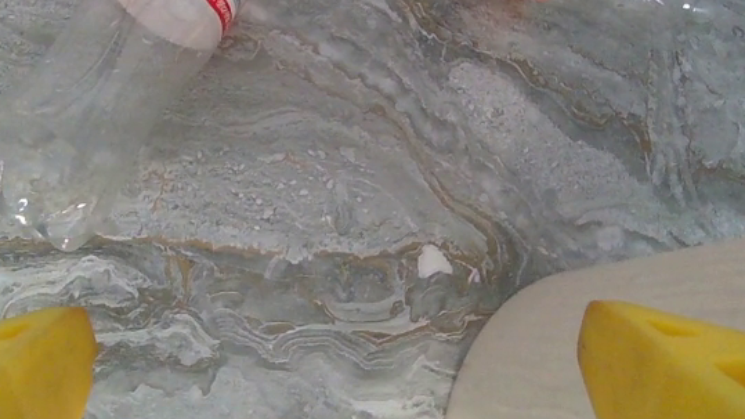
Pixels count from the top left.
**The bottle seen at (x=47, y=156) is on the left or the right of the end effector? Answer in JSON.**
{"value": "left"}

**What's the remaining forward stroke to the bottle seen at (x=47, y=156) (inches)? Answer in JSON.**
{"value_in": 4.3}

